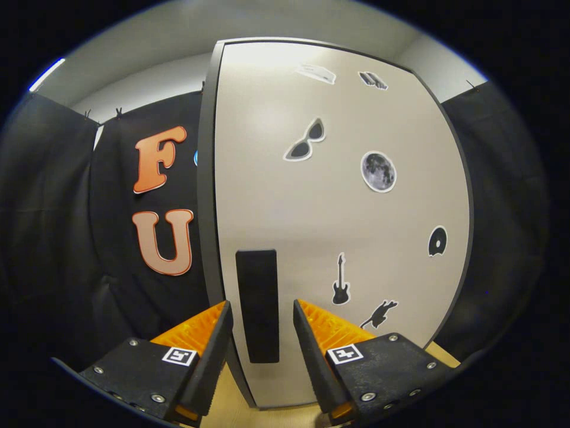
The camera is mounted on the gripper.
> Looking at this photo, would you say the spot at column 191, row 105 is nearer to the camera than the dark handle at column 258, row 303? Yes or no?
No.
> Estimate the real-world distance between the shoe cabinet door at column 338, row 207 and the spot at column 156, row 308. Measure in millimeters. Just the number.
861
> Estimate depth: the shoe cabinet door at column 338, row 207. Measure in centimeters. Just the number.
16.1
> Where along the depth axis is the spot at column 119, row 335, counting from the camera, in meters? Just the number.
0.447
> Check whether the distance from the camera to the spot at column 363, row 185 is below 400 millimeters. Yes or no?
Yes.
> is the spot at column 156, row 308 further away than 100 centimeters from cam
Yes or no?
No.
